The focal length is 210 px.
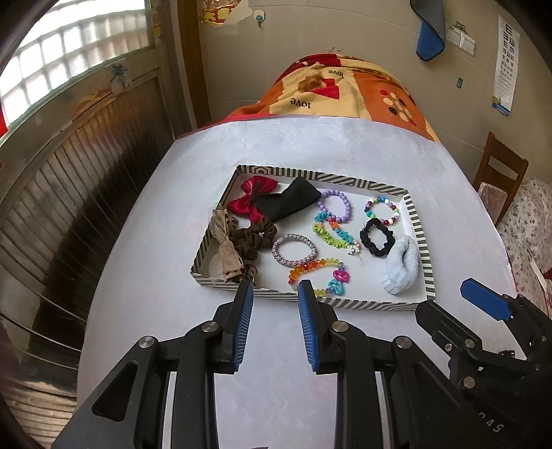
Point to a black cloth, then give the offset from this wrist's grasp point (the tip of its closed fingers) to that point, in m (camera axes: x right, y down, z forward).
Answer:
(288,202), offset (0.019, -0.079, 0.188)

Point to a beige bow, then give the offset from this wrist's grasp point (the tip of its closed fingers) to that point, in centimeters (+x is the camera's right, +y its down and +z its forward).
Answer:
(223, 249), offset (-6.7, -1.3, 13.2)

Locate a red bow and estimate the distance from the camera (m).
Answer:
[251, 196], 0.343 m

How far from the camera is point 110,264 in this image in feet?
0.932

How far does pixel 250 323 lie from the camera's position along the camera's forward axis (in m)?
0.245

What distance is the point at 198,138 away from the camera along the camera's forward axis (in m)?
0.462

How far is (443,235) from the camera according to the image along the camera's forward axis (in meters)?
0.327

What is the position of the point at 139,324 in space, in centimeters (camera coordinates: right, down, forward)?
(-19.3, 13.1, 23.3)

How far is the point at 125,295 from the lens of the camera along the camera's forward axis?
256mm

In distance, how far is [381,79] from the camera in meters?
0.514

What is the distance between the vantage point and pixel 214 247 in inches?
11.96

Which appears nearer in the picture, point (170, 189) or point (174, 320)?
point (174, 320)

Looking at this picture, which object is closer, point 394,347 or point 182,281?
point 394,347

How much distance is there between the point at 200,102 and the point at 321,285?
0.793 m

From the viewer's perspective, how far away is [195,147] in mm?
452

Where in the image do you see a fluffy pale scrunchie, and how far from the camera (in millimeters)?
(402,266), 236 millimeters

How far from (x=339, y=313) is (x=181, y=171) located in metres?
0.411

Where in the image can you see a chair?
[500, 180]

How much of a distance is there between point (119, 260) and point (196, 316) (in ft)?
0.594

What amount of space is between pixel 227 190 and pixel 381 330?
0.317 meters

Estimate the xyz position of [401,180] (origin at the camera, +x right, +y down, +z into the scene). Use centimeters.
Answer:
(28.2, -11.5, 41.0)

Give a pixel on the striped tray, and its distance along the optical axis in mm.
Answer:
[423,242], 278 mm

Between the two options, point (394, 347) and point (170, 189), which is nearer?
point (394, 347)
